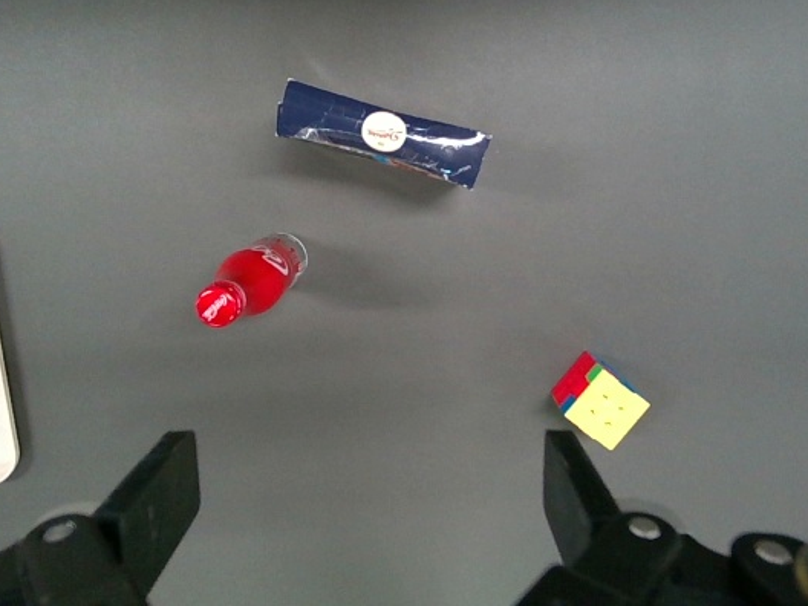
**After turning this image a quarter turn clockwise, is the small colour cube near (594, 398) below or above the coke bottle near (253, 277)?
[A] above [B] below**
[B] below

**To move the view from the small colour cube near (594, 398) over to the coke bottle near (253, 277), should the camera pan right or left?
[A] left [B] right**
[A] left

